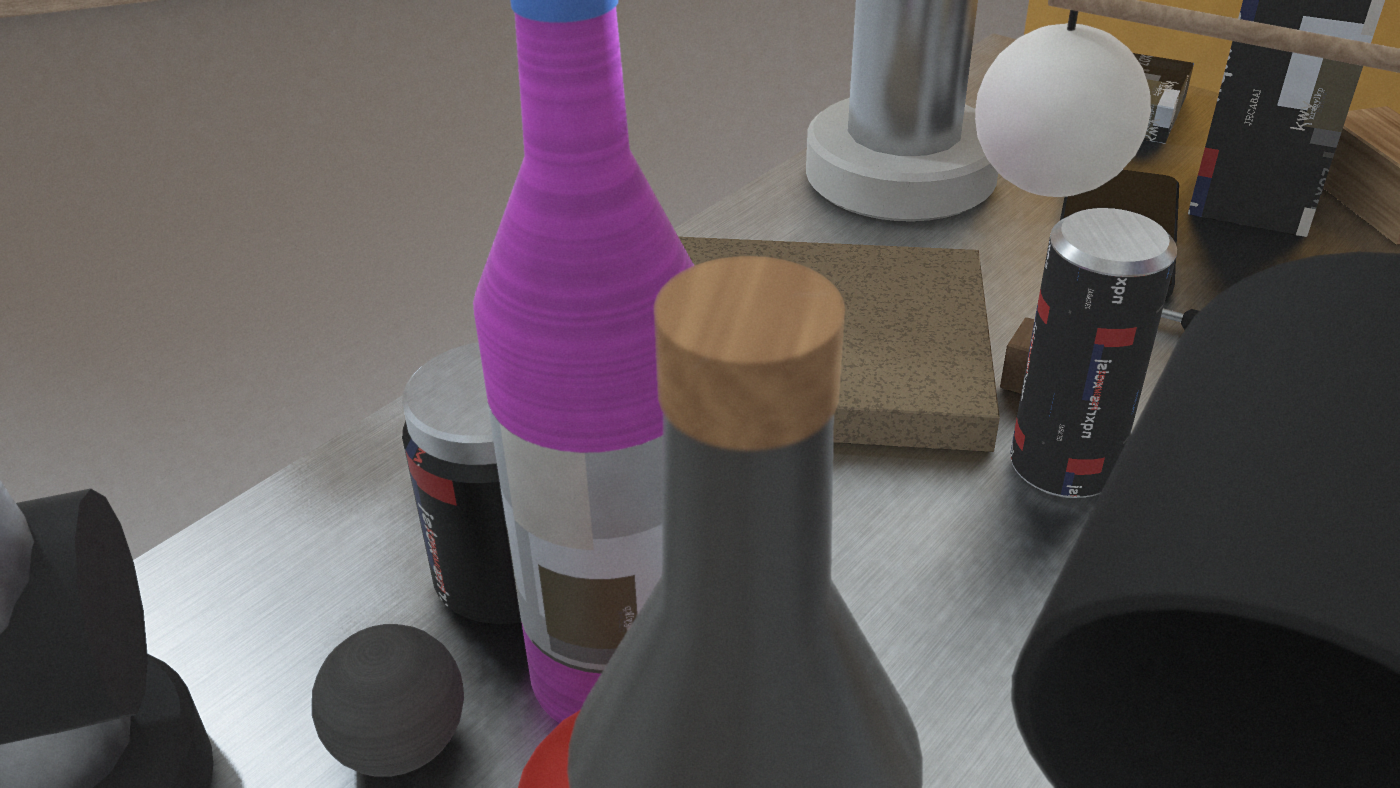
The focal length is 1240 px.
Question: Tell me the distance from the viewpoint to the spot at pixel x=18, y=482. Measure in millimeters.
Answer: 1556 millimetres

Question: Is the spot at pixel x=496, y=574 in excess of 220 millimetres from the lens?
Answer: yep

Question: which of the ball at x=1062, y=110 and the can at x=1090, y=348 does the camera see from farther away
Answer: the can

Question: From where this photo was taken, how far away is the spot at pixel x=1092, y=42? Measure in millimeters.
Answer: 394 millimetres

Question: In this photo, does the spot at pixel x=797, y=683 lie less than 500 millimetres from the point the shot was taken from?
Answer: yep

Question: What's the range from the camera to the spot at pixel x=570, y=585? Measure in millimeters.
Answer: 440 millimetres

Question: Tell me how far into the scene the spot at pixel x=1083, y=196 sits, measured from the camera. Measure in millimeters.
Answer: 814 millimetres

